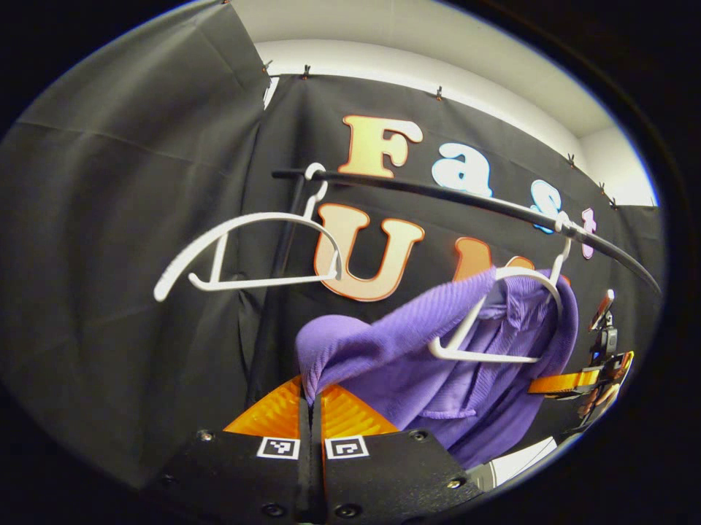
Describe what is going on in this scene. A gripper with orange fingers is holding part of a purple garment that is partly on a white hanger. An empty white hanger is on the same dark rail, and large colourful letters decorate the black fabric behind. Another gripper-like device with orange parts is visible on the right.
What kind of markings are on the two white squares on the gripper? They have black, blocky square patterns, like printed tracking markers.
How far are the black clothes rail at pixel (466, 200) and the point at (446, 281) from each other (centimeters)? 52.9
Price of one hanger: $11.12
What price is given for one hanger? The price given for one hanger is $11.12.
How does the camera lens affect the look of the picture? The wide, fisheye-like view bends straight lines and leaves dark, rounded corners around the picture.
